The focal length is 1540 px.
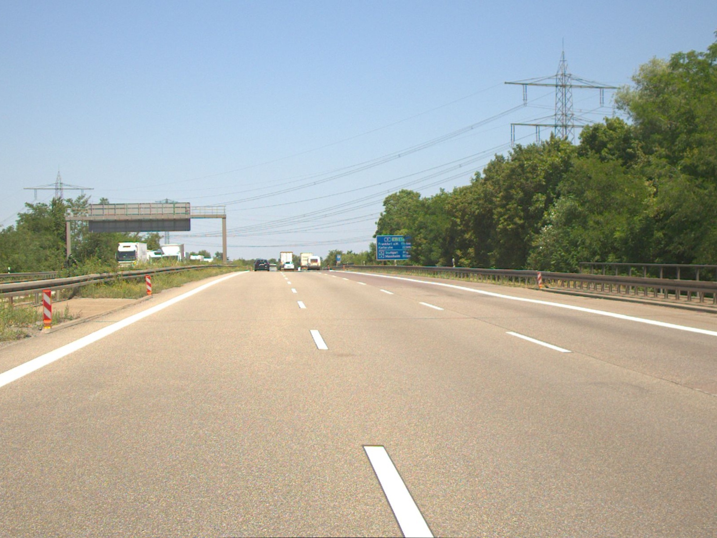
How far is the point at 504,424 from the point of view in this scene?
536 inches

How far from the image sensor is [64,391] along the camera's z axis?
16.3 meters

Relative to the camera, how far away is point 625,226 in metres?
74.4

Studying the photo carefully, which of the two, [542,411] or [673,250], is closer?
[542,411]

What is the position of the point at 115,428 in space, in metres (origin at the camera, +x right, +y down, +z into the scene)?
(-2.06, 1.34, 13.01)

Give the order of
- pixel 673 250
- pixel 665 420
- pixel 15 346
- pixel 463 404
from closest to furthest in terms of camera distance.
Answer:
1. pixel 665 420
2. pixel 463 404
3. pixel 15 346
4. pixel 673 250

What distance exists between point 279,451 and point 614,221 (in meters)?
65.7

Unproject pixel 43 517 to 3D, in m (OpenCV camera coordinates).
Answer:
(-1.78, 1.40, 8.67)

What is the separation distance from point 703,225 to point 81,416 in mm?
54004

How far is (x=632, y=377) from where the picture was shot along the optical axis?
61.0ft

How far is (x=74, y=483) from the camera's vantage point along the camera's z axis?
392 inches

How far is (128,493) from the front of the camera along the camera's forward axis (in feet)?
31.5

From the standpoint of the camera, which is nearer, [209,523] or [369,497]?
[209,523]

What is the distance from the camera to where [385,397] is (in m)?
15.8

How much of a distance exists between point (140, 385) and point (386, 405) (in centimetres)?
337

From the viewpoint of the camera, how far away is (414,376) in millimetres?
18481

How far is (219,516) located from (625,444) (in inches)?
185

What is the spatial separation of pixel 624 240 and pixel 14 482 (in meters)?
67.2

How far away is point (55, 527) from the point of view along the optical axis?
27.9 feet

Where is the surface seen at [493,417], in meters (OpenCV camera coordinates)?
(1.25, 1.36, 14.22)

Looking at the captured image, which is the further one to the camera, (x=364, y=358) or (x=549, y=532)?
(x=364, y=358)

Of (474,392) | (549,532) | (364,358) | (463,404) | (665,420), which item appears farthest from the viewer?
(364,358)

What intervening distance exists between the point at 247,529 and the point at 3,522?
140cm
